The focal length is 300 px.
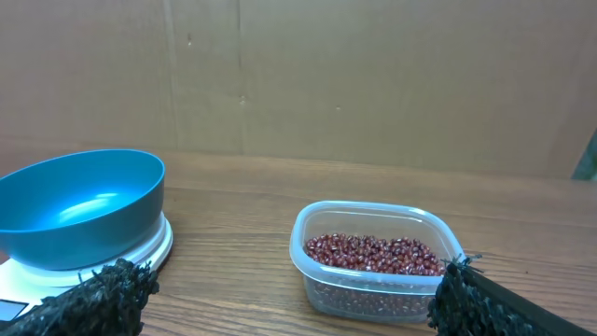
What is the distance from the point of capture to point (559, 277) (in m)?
0.346

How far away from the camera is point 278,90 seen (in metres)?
0.587

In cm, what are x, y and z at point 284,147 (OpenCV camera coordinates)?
(-2.2, -4.1, 63.4)

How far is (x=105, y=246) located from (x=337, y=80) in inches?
17.78

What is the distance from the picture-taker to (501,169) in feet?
1.974

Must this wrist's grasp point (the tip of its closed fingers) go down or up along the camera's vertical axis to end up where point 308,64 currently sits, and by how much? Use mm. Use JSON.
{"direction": "up", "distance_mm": 224}

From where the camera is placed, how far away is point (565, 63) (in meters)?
0.515

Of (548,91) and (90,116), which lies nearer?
(548,91)

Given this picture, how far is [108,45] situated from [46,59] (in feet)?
0.486

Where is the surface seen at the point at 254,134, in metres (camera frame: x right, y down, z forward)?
(-0.086, -0.066, 0.630)

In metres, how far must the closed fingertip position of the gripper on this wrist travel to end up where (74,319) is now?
0.056

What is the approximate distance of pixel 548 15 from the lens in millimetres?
490

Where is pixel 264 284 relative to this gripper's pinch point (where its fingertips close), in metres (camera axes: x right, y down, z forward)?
(-0.034, 0.093, 0.233)

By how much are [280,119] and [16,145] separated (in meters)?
0.589

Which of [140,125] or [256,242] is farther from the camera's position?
[140,125]

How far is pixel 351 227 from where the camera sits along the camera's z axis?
34.8 cm

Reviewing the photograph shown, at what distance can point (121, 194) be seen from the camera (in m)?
0.391

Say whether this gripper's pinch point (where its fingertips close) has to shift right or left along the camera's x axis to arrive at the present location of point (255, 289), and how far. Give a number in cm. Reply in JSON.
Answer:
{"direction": "left", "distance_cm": 4.3}

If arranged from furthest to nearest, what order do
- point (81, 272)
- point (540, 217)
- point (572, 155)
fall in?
point (572, 155) > point (540, 217) > point (81, 272)

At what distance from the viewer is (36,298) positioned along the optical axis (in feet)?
0.904

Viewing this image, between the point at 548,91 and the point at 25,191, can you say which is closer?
the point at 25,191

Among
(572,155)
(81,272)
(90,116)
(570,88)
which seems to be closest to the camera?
(81,272)

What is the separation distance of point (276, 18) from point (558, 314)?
56.0cm

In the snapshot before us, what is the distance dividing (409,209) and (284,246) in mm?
158

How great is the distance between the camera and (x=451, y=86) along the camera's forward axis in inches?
21.64

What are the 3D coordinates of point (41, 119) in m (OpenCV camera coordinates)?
(-0.570, -0.106, 0.672)

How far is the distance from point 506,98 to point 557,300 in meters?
0.368
